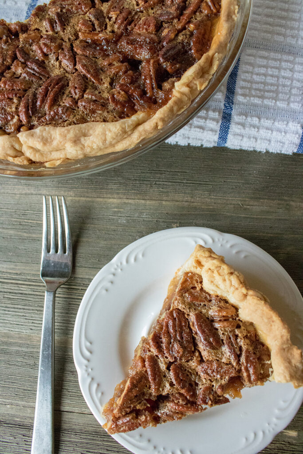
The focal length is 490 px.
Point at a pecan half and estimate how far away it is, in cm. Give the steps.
Position in the image: (176, 336)
Endpoints: (173, 309), (179, 359)
Size in pixels = √((179 - 173)² + (359 - 309)²) = 50 px
Physical size ≈ 3.3 cm
Distance = focal length × physical size / size in pixels = 490 × 3.3 / 50 = 32.3 cm
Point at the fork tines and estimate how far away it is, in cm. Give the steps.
Position in the image: (53, 228)
Endpoints: (56, 195), (58, 253)
Size in pixels = √((58 - 56)² + (253 - 195)²) = 58 px
Physical size ≈ 4.5 cm
Distance = focal length × physical size / size in pixels = 490 × 4.5 / 58 = 38.0 cm
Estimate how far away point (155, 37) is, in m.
0.327
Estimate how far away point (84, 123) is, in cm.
32.2
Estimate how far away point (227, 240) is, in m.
0.362
